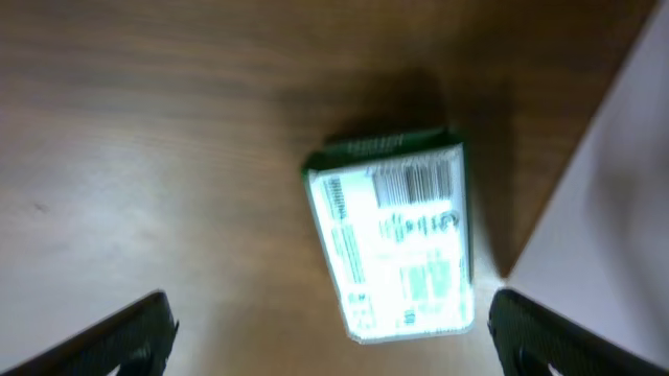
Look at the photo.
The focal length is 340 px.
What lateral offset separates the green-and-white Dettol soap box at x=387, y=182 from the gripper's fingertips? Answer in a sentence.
That's 20 mm right.
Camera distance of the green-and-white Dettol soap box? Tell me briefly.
127 mm or so.
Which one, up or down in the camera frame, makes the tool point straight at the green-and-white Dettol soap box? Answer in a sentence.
Move the hand up.
